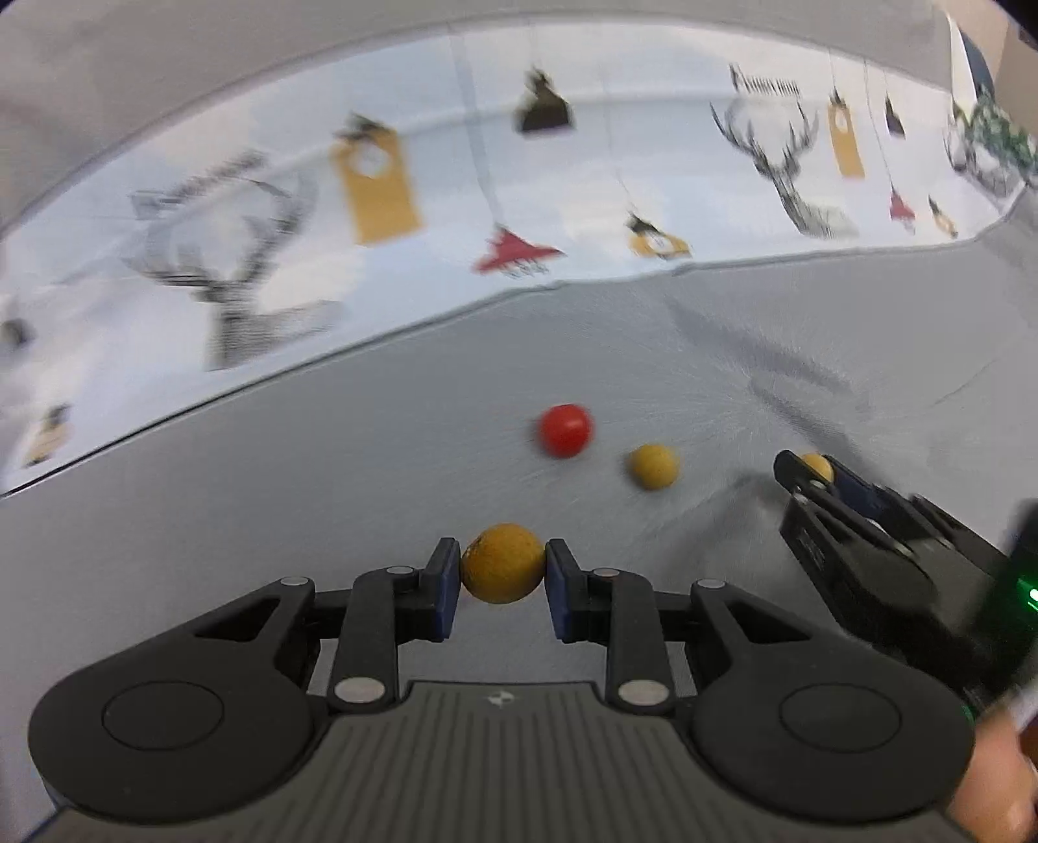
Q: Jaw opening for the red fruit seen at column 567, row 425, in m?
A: About 0.032 metres, judging by the image.
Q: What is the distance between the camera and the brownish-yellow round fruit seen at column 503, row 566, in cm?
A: Roughly 13.0 centimetres from the viewpoint.
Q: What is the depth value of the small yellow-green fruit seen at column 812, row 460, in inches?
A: Roughly 9.1 inches from the viewpoint.
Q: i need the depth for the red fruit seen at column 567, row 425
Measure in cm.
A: Estimated at 27.7 centimetres.
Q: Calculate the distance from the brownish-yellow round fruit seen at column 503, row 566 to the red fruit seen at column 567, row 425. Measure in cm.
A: Somewhere around 15.6 centimetres.
